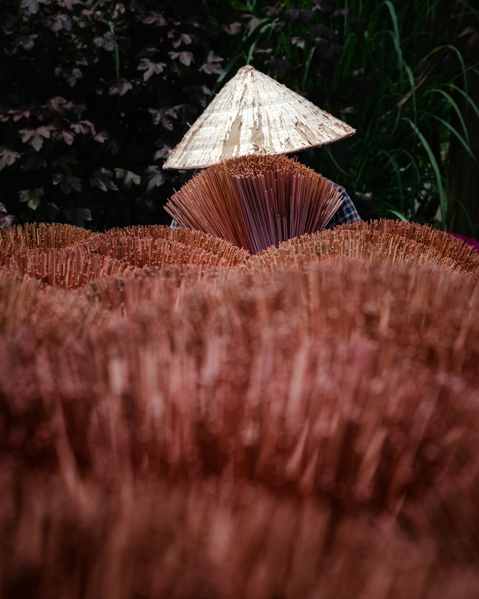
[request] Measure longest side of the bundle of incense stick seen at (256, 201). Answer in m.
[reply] 0.31 m.
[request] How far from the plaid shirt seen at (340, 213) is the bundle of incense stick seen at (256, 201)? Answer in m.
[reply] 0.43 m.
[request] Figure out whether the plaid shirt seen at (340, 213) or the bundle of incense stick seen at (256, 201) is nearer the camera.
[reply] The bundle of incense stick.
